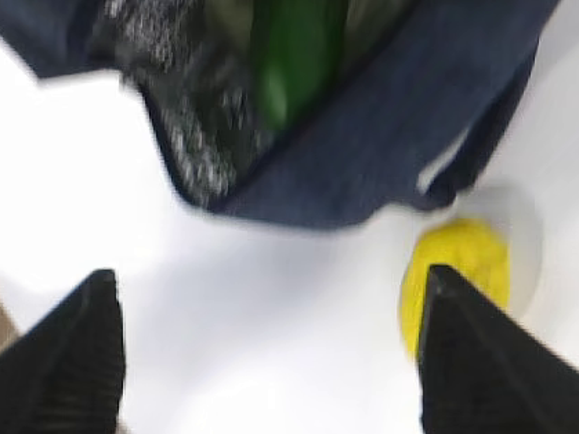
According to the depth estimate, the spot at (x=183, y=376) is 15.4 inches from the camera.
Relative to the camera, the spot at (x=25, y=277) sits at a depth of 18.1 inches.
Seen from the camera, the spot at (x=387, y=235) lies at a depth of 13.5 inches.
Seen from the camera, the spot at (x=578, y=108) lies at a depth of 12.2 inches.
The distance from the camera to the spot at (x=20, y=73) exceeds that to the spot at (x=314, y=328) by 5.3 inches.
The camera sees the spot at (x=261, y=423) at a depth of 14.3 inches.
